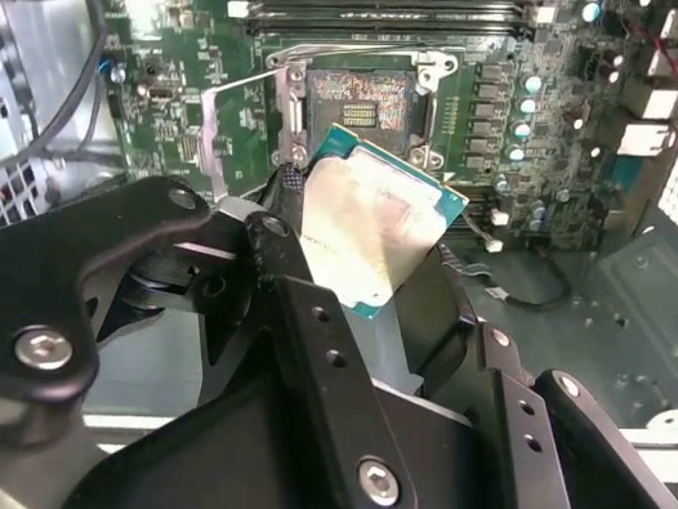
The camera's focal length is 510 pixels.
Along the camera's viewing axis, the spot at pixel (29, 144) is 0.230 m out.
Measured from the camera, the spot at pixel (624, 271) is 0.275 m away.
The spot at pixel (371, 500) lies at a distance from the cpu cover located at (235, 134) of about 0.269 m.
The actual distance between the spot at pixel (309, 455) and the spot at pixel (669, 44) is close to 0.285 m.
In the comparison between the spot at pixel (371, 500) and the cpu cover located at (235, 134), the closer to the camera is the spot at pixel (371, 500).
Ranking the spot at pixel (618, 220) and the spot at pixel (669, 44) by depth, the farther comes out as the spot at pixel (618, 220).
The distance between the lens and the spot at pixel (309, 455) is 0.064 m.
